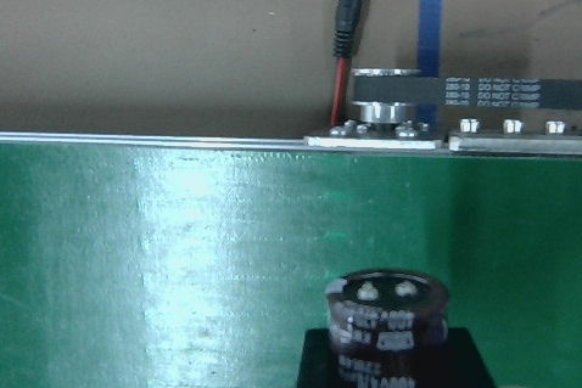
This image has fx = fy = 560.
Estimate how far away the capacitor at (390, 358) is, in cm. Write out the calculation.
Physical span ≈ 2.6 cm
Opposite edges: (333, 359), (444, 358)
Span in the image = √((444 - 333)² + (359 - 358)²) = 111 px
Depth = focal length · physical span / span in the image = 560 · 2.6 / 111 = 13.1 cm
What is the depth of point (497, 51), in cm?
24.1
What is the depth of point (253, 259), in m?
0.204
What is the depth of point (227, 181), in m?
0.201
